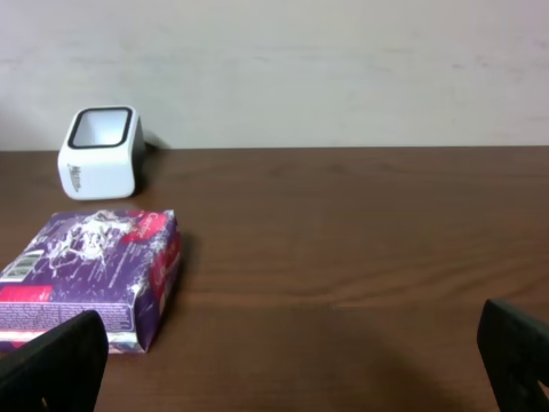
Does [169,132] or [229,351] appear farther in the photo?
[169,132]

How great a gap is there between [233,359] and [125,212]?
0.537ft

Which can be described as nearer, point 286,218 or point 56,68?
point 286,218

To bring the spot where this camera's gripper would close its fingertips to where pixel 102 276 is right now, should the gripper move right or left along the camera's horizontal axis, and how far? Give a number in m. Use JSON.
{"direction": "left", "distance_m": 0.126}

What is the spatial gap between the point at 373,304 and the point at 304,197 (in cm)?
19.2

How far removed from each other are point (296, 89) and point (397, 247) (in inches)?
11.98

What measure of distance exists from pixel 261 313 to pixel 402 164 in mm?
352

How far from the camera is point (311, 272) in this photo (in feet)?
1.16

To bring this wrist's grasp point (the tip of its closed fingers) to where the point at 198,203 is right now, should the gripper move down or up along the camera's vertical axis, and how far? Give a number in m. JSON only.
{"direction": "up", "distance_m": 0.038}

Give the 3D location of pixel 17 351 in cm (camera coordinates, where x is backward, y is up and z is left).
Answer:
(-7.4, -2.9, 5.0)

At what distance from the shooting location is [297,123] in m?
0.60

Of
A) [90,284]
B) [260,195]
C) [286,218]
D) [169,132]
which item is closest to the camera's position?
[90,284]

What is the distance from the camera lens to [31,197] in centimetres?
48.8

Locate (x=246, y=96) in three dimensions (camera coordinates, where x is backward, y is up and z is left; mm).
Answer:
(-574, 169, 43)

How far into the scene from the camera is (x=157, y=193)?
0.49 m

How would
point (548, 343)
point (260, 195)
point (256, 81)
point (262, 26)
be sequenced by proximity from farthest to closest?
point (256, 81)
point (262, 26)
point (260, 195)
point (548, 343)

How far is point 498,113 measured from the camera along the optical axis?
1.923ft

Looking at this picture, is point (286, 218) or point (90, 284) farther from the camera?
point (286, 218)

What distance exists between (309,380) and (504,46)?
21.73 inches

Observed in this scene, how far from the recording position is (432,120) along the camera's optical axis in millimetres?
592

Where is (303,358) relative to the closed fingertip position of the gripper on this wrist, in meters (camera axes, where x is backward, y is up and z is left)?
(-0.178, -0.078, -0.019)

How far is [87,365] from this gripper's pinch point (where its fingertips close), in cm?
4.7

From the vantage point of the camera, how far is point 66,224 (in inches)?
12.85

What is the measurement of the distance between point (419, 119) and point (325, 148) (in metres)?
0.16

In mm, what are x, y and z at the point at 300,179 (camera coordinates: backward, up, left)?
(-520, 38, -36)

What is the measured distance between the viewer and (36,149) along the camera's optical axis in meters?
0.62

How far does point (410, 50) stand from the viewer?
539 mm
